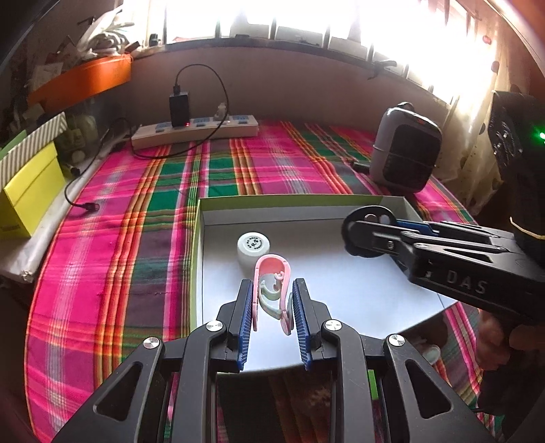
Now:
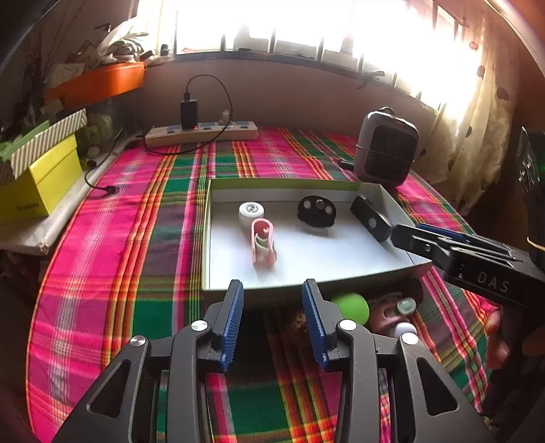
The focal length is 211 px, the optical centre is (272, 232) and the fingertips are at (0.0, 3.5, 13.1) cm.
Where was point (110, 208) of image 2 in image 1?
[89, 231]
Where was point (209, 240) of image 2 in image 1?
[201, 280]
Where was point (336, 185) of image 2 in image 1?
[355, 200]
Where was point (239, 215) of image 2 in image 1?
[238, 251]
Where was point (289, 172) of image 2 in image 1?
[296, 178]
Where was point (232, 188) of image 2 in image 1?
[229, 208]
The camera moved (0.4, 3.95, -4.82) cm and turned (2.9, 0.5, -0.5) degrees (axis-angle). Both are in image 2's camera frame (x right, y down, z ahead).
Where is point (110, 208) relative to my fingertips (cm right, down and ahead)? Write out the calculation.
Same point in image 1: (89, 231)
Lens distortion: too large to triangulate
Depth by eye ≈ 22.8 cm
Right of the camera ≈ -22.6 cm
Down from the camera ≈ -3.3 cm
Offset = (right, down, depth) - fingertips = (-22.6, -3.3, 22.8) - (0.0, 3.5, 13.1) = (-22.6, -6.8, 9.7) cm
Between the fingers? no
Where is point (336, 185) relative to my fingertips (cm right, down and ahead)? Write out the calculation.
Same point in image 1: (355, 200)
Lens distortion: small
Without the rotation = (355, 200) rotated by (-2.9, -0.5, 0.5) degrees = (353, 212)
Shift in y = 212 - 185 = 27 px
Pixels from centre = 212 - 232 = -20 px
Depth = (focal length × move down - pixels from centre × move ahead) / shift = (211 × 3.95 - (-20) × (-4.82)) / 27 = (833.45 - 96.4) / 27 = 737.05 / 27 = 27.3 cm
Right of the camera ≈ 8.7 cm
Down from the camera ≈ -6.3 cm
Offset = (right, down, depth) - fingertips = (8.7, -6.3, 27.3) - (0.0, 3.5, 13.1) = (8.7, -9.8, 14.2) cm
Between the fingers? no
